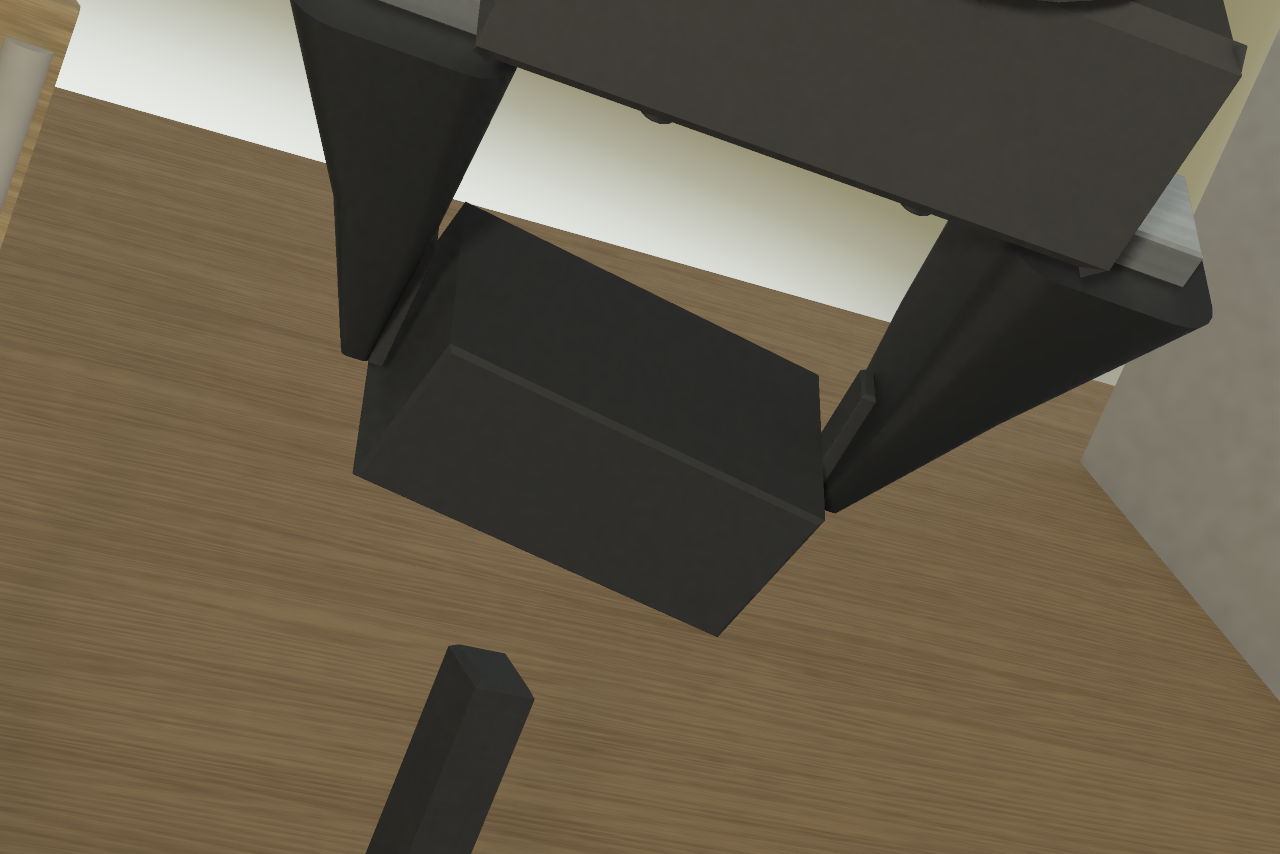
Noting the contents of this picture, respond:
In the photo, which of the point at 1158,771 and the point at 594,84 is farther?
the point at 1158,771

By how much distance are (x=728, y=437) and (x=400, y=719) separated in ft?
8.601

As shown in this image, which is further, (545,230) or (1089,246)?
(545,230)

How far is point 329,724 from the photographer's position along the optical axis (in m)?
2.886

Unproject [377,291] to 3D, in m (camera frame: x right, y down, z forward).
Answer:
(-0.034, -0.018, 0.361)

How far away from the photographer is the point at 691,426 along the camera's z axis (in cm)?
37.4

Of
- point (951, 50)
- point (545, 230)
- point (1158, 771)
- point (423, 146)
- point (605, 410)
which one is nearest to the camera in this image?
point (951, 50)

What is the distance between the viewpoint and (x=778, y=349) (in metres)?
5.179

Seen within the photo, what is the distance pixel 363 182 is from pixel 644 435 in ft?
0.171

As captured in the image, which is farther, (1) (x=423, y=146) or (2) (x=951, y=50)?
(1) (x=423, y=146)

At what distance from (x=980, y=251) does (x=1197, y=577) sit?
4414 mm

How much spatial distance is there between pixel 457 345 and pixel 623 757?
2770 mm

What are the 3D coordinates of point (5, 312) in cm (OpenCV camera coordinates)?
(-84.4, -15.2, 370.3)

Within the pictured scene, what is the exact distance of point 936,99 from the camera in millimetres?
320

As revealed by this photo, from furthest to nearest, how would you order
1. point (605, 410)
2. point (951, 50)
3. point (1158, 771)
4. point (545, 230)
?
point (545, 230) > point (1158, 771) > point (605, 410) > point (951, 50)

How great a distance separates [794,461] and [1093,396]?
5.564 metres

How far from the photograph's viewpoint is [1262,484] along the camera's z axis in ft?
14.955

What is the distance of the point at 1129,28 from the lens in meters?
0.314

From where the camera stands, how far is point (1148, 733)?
3896mm

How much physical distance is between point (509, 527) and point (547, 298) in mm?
31

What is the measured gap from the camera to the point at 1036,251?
33.8 centimetres

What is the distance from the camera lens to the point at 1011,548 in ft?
14.819

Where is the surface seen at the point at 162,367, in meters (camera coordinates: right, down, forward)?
(-0.641, -0.080, 3.739)
